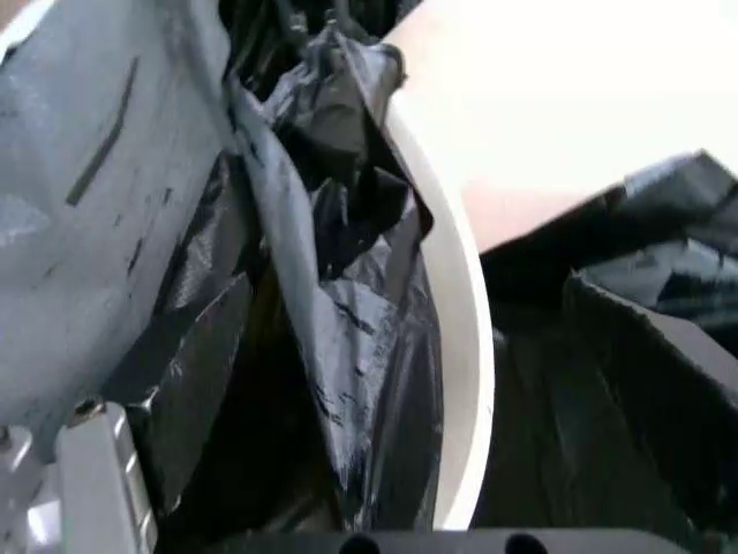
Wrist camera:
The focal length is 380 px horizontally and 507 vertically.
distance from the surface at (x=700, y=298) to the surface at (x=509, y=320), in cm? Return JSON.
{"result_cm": 16.1}
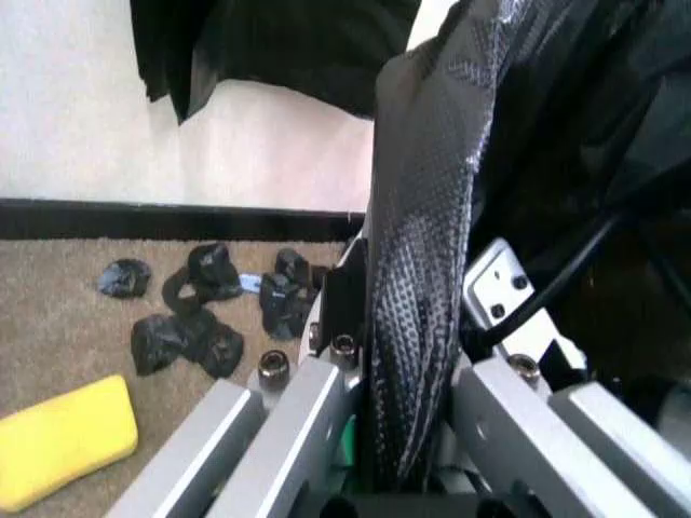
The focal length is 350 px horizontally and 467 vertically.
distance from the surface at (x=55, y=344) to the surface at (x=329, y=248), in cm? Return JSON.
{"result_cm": 42.2}
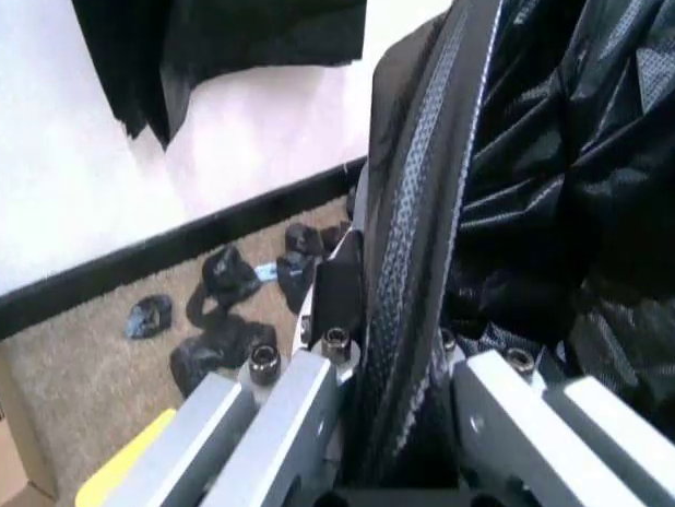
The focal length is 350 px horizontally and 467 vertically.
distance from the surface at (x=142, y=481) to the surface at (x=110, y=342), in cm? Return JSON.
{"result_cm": 49.6}
